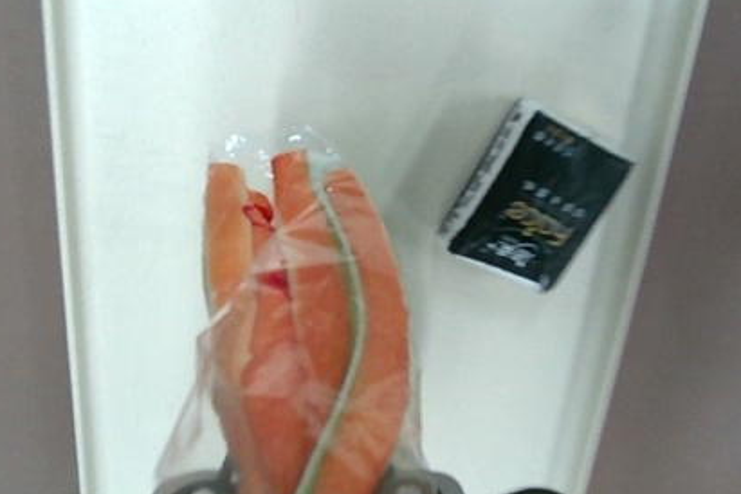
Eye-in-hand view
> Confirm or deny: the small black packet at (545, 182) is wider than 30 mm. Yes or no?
Yes
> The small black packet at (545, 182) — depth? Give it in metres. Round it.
0.29
